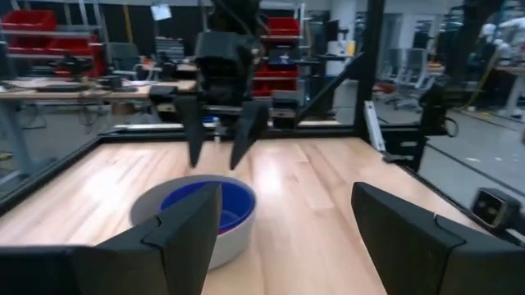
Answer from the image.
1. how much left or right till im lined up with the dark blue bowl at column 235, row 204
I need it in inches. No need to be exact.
left: 2 inches
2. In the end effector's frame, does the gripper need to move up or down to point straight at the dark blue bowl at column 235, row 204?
down
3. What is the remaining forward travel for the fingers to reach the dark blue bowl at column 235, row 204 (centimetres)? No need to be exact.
about 23 centimetres
